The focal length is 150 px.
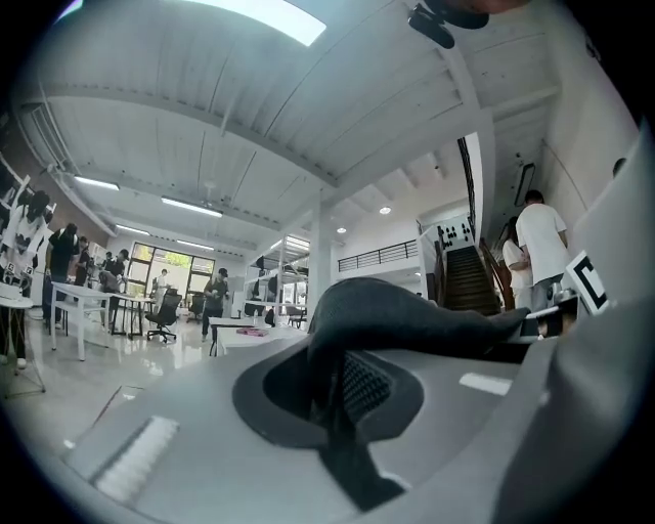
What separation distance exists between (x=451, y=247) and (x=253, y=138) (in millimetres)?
9844

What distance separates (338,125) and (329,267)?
184.9 cm

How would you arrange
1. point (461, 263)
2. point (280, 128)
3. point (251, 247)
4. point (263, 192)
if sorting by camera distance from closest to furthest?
point (280, 128) → point (263, 192) → point (251, 247) → point (461, 263)

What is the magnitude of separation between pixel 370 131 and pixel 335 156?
57.4 centimetres

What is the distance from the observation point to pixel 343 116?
4.345 ft

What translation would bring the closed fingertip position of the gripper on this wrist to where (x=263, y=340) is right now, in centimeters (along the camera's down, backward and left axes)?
(55.3, -92.8, 46.4)

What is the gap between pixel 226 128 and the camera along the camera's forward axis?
121.2 cm

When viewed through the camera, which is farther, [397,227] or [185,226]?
[397,227]

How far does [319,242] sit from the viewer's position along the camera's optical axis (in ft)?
7.39

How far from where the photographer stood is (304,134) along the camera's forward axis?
1558 mm

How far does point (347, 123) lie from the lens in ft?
4.62

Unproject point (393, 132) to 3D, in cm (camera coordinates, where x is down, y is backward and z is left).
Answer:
(-152.7, -145.6, -82.8)

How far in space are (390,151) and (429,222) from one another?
796.8 cm

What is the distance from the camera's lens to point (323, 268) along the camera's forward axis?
7.212 feet

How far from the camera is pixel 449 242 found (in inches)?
287.48

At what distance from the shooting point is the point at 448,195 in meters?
6.00

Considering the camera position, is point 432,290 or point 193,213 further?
point 193,213

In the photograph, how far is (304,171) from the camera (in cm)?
189.7

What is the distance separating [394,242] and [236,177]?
7.51 meters

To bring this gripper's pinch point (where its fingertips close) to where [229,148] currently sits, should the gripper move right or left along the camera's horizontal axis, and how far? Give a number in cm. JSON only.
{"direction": "left", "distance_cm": 128.7}

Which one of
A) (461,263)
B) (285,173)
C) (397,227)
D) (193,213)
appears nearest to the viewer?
(285,173)

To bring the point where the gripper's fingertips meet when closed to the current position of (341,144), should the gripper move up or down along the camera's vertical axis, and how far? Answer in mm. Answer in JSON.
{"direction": "up", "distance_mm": 1513}

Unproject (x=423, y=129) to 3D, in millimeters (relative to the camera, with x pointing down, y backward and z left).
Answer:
(-1483, -1268, -1123)

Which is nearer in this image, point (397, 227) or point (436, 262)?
point (436, 262)

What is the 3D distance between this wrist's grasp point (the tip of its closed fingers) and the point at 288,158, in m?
2.13

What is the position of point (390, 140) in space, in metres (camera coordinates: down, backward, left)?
(-1.490, -1.570, -0.826)

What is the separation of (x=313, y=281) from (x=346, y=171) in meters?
1.71
